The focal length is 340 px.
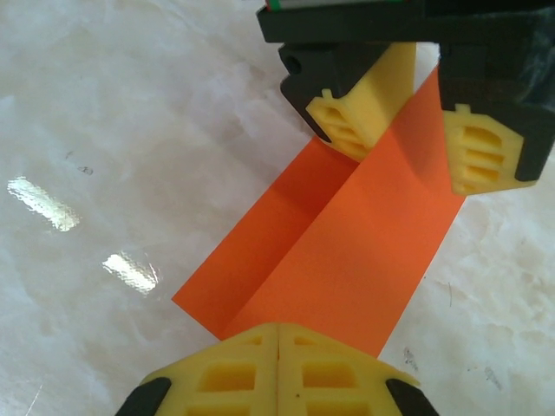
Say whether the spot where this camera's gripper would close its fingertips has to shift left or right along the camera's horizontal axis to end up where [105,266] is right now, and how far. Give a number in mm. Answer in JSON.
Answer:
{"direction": "left", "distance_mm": 73}

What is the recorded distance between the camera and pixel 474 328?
193 millimetres

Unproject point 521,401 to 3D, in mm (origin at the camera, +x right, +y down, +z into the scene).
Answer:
(138, 107, 191)

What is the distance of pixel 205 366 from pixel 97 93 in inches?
5.63

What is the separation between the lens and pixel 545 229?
0.762 feet

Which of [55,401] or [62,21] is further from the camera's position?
[62,21]

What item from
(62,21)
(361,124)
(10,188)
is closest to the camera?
(361,124)

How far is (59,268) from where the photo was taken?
0.447 ft

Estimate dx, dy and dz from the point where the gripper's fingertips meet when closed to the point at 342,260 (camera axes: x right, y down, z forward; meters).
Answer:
(0.023, -0.018, 0.028)

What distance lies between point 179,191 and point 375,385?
124 mm

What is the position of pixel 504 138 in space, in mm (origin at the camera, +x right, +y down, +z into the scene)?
(57, -18, 85)

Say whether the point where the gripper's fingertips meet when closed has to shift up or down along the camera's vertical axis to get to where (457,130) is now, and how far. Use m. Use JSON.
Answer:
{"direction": "up", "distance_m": 0.057}

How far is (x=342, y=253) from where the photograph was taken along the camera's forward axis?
0.12m

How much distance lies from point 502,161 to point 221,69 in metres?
0.14

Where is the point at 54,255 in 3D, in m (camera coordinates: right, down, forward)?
(-0.091, 0.018, 0.137)

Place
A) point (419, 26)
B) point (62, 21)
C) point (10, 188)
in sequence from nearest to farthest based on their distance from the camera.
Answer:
point (419, 26)
point (10, 188)
point (62, 21)

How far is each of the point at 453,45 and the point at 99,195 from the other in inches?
5.54

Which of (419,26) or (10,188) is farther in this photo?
(10,188)

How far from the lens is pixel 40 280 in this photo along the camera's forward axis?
133mm

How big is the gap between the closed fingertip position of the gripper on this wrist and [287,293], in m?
0.02

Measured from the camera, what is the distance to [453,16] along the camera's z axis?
2.63 inches

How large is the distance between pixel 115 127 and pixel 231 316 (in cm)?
10.2

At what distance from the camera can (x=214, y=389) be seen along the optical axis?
2.82 inches

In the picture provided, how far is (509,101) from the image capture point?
2.87 inches

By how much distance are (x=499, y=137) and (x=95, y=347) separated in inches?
6.09

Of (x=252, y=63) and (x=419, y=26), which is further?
(x=252, y=63)

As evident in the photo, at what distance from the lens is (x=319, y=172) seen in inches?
7.27
